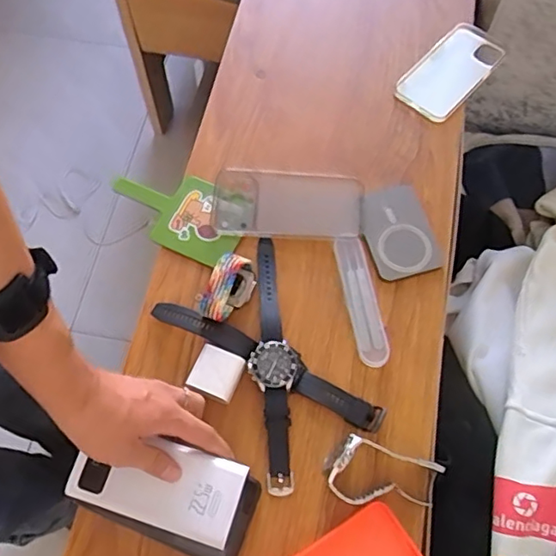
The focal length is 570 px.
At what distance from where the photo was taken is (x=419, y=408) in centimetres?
53.4

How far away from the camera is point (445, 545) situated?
580 millimetres

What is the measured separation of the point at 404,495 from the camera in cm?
49.6

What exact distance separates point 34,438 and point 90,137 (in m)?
0.847

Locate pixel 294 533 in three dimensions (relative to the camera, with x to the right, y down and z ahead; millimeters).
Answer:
(14, 221, 493)

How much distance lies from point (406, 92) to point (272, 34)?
0.198 meters

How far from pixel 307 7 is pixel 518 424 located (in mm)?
574

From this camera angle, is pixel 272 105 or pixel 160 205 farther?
pixel 272 105

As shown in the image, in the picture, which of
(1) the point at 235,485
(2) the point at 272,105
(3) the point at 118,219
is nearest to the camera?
(1) the point at 235,485

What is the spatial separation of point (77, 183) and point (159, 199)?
0.894m

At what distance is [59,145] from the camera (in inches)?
59.43

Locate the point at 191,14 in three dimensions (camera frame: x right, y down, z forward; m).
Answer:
(-0.161, -0.489, 1.060)

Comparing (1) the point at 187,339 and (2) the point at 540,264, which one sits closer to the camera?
(1) the point at 187,339

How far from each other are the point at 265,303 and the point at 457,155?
28.0 cm

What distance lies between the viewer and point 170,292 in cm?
58.9

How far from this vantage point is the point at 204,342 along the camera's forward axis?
0.546 metres

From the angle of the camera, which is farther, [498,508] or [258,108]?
[258,108]

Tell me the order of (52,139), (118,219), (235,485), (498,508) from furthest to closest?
(52,139)
(118,219)
(498,508)
(235,485)

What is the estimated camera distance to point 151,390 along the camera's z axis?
1.498ft

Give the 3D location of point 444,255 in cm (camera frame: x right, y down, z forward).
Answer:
(17.1, -2.3, 58.5)

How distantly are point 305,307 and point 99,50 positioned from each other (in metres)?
1.267

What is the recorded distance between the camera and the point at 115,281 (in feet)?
4.295

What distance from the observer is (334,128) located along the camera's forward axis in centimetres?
66.7
